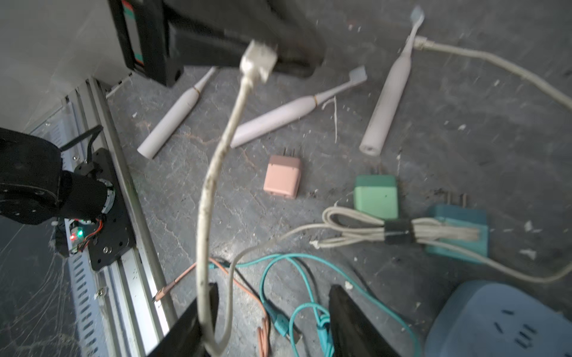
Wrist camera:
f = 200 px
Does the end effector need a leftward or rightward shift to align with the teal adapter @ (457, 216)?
Right.
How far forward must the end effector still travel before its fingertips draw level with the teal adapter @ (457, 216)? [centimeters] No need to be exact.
Approximately 9 cm.
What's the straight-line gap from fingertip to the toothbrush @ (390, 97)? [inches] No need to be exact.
Approximately 10 in.
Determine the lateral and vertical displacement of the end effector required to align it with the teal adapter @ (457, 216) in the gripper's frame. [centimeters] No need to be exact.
17 cm to the right; 3 cm down.
